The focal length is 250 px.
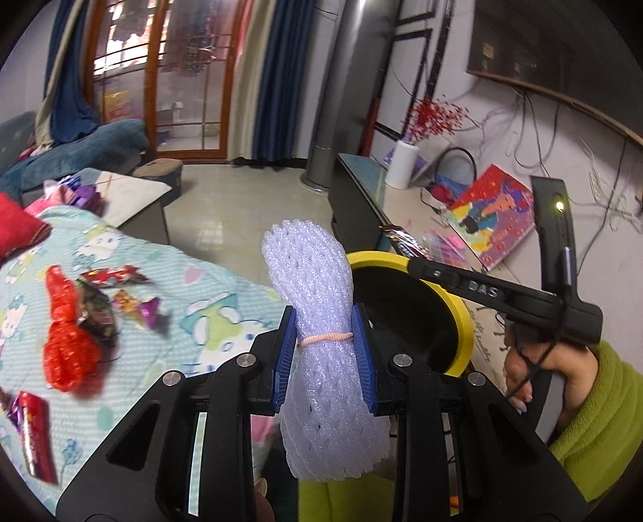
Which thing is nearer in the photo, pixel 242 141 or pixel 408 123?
pixel 408 123

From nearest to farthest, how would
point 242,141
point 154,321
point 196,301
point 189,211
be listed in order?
1. point 154,321
2. point 196,301
3. point 189,211
4. point 242,141

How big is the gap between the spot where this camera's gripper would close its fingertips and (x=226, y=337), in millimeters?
121

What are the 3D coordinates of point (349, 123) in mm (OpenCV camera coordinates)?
(198, -929, 1561)

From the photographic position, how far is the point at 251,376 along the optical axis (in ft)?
0.236

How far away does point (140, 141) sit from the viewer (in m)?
1.536

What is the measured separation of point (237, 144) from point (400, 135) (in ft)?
4.140

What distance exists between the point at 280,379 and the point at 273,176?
1.961 metres

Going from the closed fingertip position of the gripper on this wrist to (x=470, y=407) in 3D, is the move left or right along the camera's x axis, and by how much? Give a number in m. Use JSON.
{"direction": "right", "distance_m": 0.045}

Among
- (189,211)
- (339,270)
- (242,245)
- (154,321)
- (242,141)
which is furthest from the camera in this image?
(242,141)

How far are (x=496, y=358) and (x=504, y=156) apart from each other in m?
0.688

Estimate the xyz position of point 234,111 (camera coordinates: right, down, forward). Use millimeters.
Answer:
(-662, -1109, 1584)

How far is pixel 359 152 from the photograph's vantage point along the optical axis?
177.9 centimetres

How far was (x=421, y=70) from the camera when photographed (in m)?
1.042

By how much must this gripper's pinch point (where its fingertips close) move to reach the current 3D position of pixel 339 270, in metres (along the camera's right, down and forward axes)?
(0.010, -0.027, 0.000)

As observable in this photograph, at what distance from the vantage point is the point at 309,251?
0.134m

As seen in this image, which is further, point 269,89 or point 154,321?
point 269,89

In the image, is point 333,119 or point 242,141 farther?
point 242,141

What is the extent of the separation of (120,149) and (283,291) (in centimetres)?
201.8

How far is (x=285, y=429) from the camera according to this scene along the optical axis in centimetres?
9.1

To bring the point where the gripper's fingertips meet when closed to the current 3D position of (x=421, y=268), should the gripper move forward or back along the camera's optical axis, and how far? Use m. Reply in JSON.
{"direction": "forward", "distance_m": 0.077}

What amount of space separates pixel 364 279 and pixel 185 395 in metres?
0.414

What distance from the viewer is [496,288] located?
12.5 cm

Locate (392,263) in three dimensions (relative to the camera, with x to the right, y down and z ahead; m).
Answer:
(0.132, 0.013, 0.445)

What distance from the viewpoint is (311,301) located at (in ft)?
0.386

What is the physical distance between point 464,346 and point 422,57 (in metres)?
1.518

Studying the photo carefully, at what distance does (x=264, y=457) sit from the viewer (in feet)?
0.479
